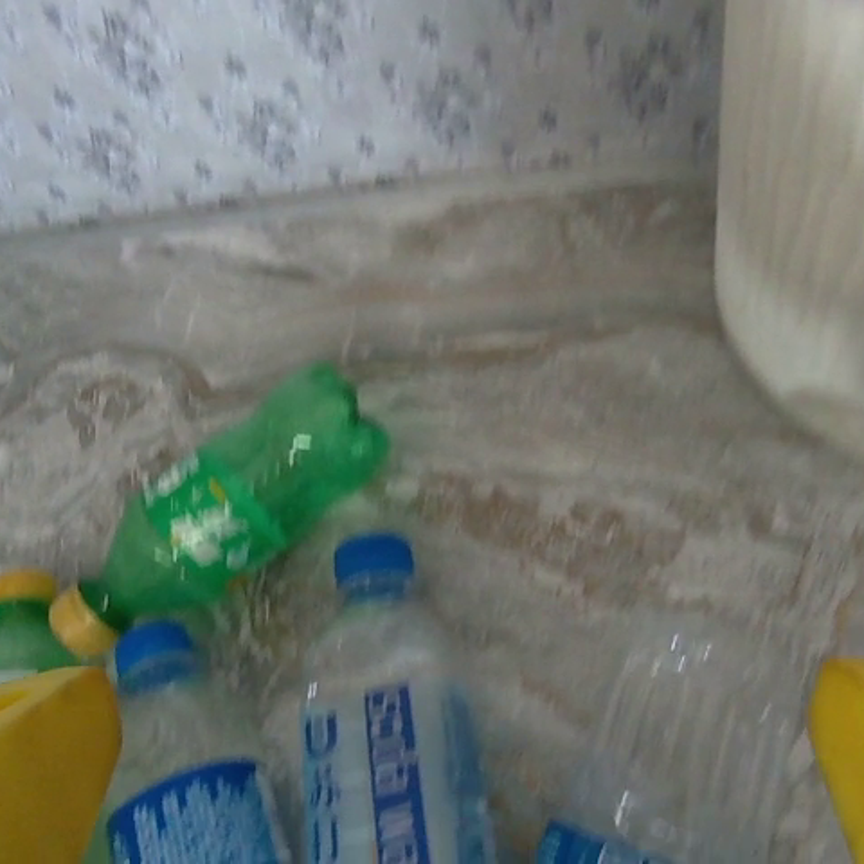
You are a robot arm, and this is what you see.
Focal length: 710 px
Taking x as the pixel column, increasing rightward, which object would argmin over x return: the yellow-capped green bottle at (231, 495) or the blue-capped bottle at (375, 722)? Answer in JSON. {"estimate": "the yellow-capped green bottle"}
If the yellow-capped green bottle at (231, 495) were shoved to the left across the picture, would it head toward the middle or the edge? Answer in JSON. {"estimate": "the edge"}
